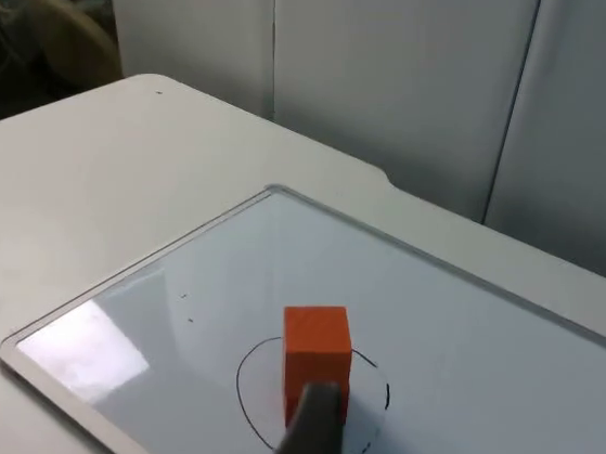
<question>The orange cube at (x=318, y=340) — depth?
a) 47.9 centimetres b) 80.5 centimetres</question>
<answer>a)</answer>
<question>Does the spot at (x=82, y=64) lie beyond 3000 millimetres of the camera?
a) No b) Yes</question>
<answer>a)</answer>
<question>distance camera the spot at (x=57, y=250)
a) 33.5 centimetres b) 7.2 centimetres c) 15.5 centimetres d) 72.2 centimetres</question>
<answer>d)</answer>
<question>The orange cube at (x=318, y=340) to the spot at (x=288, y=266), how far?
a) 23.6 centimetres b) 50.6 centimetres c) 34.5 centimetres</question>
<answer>a)</answer>
